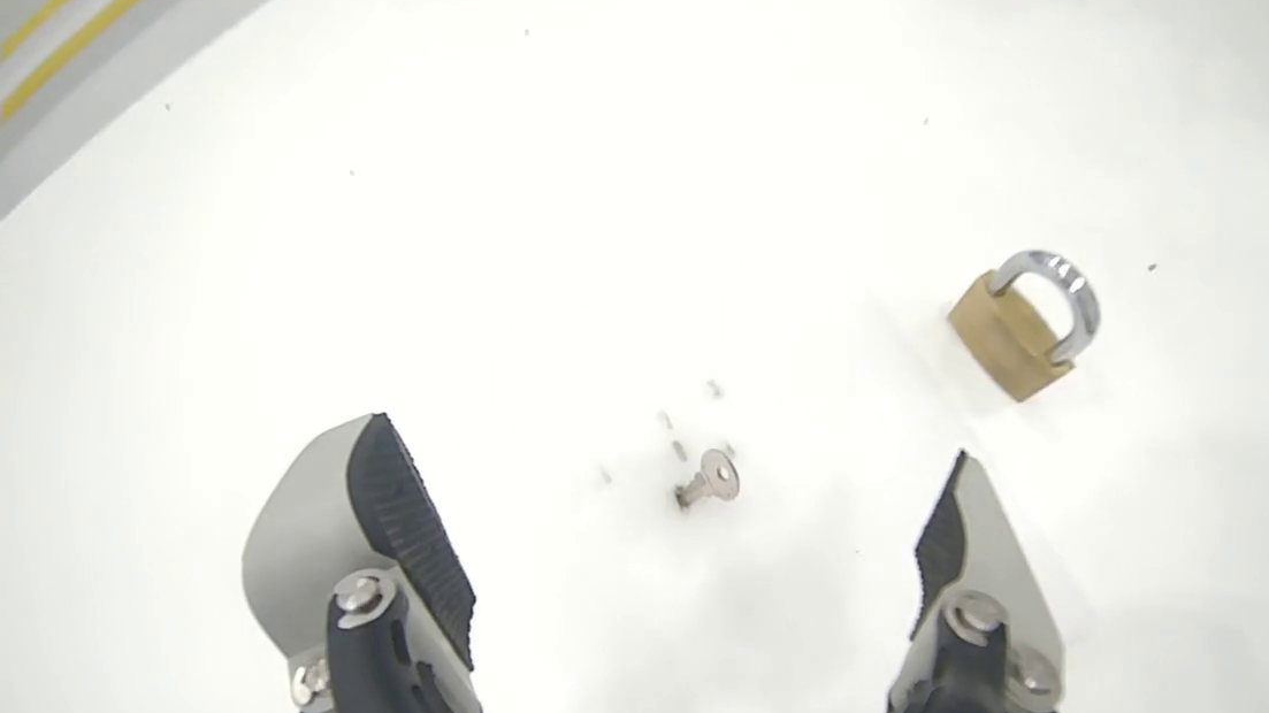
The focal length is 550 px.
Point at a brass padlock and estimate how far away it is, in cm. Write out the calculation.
Position in the image: (994, 321)
Edges: (988, 271), (1071, 365)
Apparent size = sqrt((1071 - 988)**2 + (365 - 271)**2) = 125 px
Real size ~ 4.2 cm
Distance = focal length * real size / apparent size = 550 * 4.2 / 125 = 18.5 cm
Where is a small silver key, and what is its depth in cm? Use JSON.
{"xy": [718, 477], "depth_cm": 21.4}
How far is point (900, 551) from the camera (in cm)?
20.3
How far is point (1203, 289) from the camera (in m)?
0.213
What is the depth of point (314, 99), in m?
0.292
